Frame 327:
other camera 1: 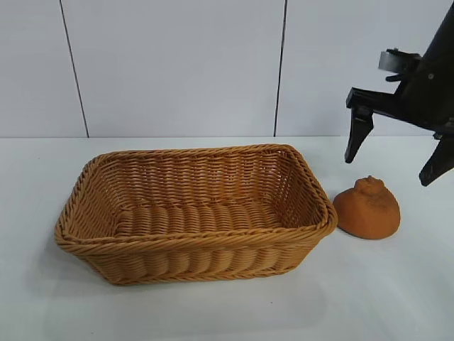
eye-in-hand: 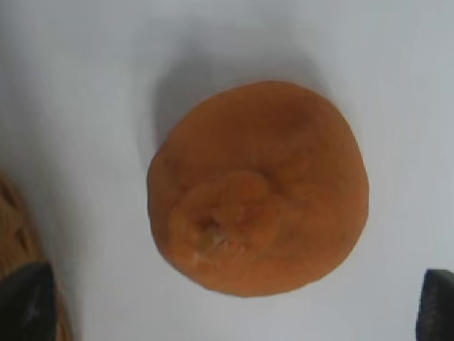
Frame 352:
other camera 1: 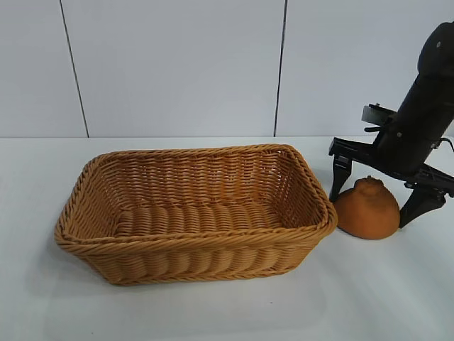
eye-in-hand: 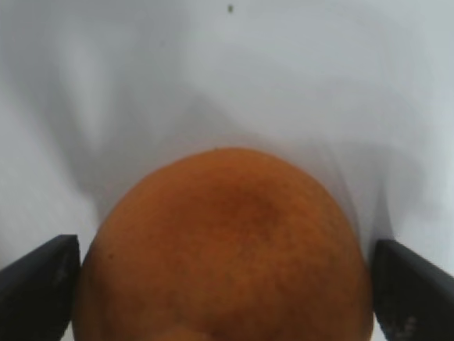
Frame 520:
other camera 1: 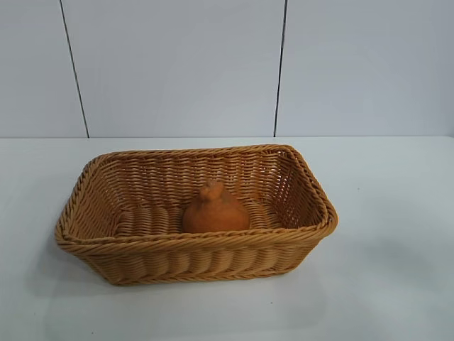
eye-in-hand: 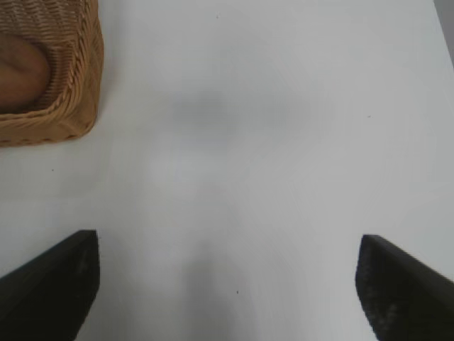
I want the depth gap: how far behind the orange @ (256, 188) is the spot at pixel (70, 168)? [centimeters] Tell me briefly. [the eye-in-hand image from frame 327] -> My estimate is 8.1 cm.
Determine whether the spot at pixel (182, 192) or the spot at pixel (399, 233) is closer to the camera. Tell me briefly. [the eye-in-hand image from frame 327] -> I'd say the spot at pixel (182, 192).
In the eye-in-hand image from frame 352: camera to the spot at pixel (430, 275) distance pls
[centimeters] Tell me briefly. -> Close to 9.7 cm.
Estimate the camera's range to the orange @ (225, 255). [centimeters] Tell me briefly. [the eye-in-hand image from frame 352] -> 9.6 cm.
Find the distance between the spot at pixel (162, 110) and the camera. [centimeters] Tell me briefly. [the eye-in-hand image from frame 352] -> I'd estimate 13.0 cm.
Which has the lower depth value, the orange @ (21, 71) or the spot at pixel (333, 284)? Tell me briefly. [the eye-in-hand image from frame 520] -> The spot at pixel (333, 284) is closer.
